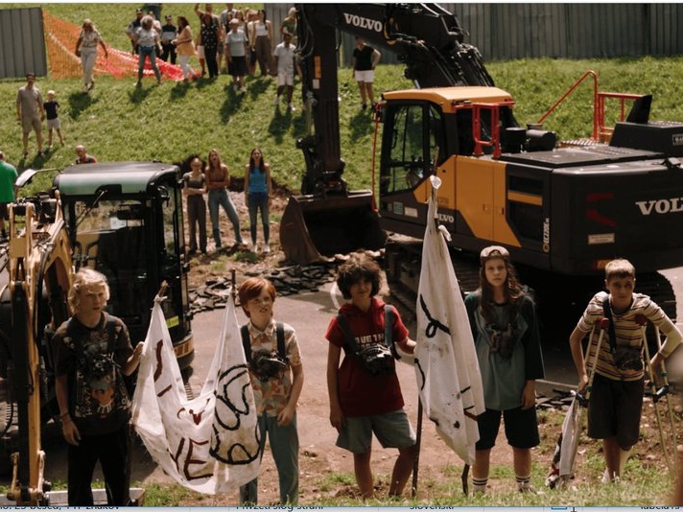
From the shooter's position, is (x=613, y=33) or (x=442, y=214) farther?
(x=613, y=33)

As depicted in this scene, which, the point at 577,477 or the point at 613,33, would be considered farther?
the point at 613,33

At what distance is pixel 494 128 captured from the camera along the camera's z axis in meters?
14.5

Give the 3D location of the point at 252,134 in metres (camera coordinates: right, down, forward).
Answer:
(-1.96, -2.69, 28.28)

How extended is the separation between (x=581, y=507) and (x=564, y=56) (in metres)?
26.8

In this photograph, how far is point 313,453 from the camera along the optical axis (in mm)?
10965

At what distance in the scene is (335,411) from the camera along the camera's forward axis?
341 inches

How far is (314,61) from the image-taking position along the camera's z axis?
19.6 metres

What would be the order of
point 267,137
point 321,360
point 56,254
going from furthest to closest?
1. point 267,137
2. point 321,360
3. point 56,254

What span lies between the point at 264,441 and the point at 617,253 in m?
6.09

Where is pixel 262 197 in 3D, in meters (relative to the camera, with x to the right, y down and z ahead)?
(-1.29, -0.96, 20.83)

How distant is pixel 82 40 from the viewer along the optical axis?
30.1m

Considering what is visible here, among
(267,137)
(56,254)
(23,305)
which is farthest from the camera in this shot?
(267,137)

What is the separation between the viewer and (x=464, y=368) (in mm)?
8347

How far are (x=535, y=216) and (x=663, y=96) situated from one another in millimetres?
15730

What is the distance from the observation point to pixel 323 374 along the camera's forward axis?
13.8 meters

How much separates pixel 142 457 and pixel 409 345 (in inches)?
133

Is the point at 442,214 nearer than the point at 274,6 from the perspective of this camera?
Yes

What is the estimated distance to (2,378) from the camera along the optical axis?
1137 cm

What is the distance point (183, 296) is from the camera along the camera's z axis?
12.8 meters

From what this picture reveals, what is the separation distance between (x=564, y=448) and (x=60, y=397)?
10.9 ft

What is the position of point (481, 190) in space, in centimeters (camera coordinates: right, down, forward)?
(161, -76, 1467)

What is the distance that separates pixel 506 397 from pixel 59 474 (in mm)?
4155
